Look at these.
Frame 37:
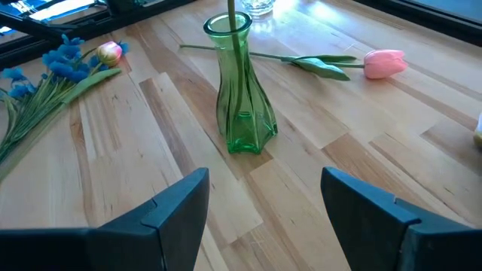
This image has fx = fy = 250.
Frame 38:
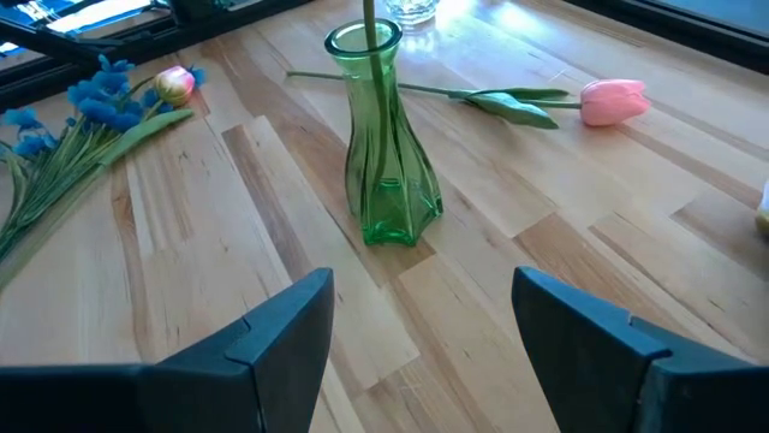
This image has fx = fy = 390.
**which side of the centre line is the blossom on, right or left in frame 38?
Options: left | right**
right

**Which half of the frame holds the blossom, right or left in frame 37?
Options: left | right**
right

